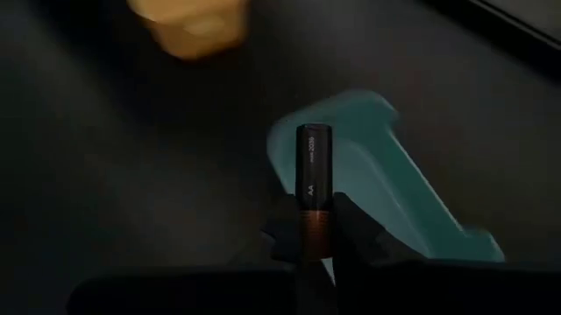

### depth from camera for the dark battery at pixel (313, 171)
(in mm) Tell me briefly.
I'd estimate 101 mm.

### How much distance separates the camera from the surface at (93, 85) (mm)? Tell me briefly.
Looks like 308 mm.

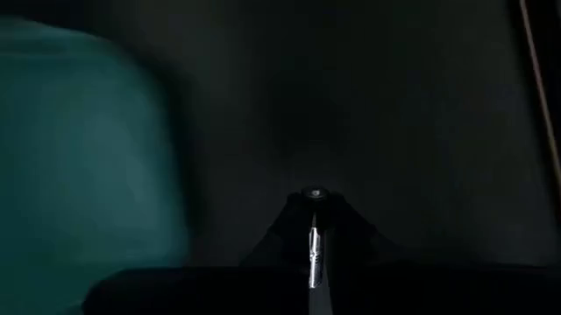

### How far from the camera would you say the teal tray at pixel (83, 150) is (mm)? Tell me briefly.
I'd say 192 mm.

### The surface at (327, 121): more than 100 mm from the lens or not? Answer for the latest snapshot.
Yes.

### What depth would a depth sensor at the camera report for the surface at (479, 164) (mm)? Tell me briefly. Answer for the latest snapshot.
Approximately 207 mm.

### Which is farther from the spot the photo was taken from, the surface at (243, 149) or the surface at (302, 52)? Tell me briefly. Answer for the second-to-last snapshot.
The surface at (302, 52).

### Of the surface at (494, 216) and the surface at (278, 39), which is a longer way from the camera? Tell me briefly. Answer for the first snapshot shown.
The surface at (278, 39), I'd say.

